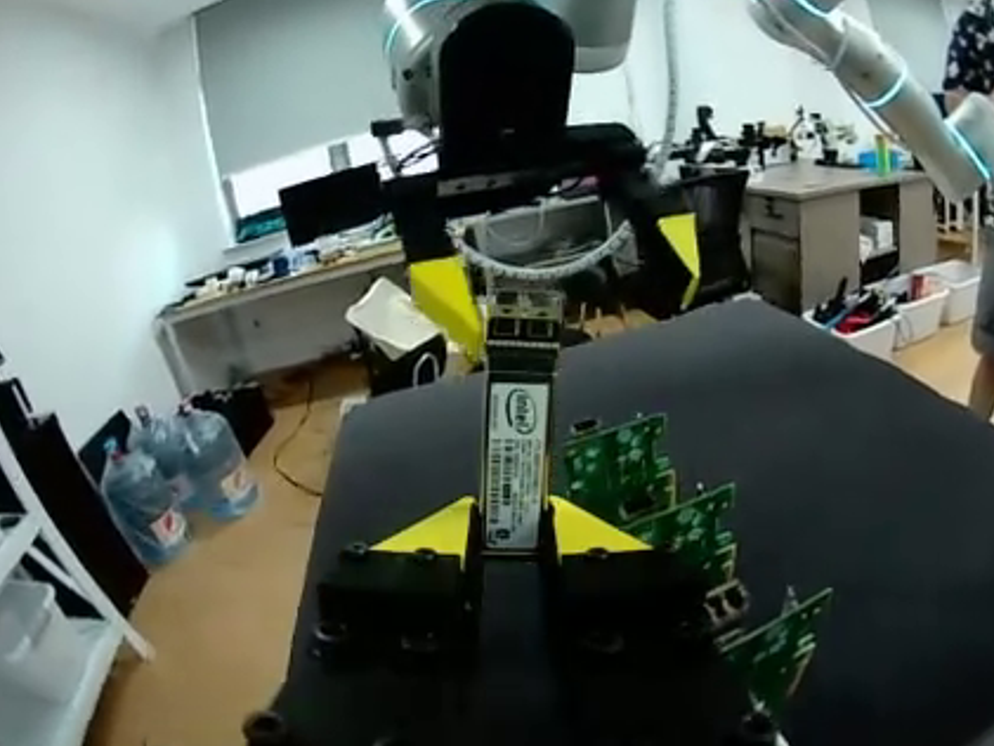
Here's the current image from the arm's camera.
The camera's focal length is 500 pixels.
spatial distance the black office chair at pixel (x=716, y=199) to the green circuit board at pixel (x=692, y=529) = 199.7 centimeters.
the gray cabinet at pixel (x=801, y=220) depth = 174.0 centimeters.
